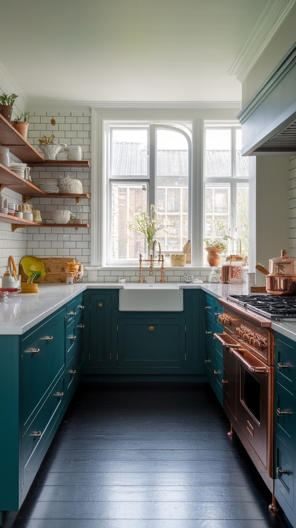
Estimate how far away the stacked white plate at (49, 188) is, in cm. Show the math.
Endpoints: (38, 186), (58, 188)
Actual size ~ 22.1 cm
Size in pixels = sqrt((58 - 38)**2 + (188 - 186)**2) = 20 px
Focal length ~ 410 px
Distance = focal length * actual size / size in pixels = 410 * 22.1 / 20 = 453.1 cm
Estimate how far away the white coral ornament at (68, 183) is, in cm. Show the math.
Endpoints: (57, 184), (82, 184)
Actual size ~ 26.7 cm
Size in pixels = 82 - 57 = 25 px
Distance = focal length * actual size / size in pixels = 410 * 26.7 / 25 = 437.9 cm
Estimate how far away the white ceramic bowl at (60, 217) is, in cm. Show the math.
Endpoints: (51, 216), (70, 216)
Actual size ~ 20.4 cm
Size in pixels = 70 - 51 = 19 px
Distance = focal length * actual size / size in pixels = 410 * 20.4 / 19 = 440.2 cm
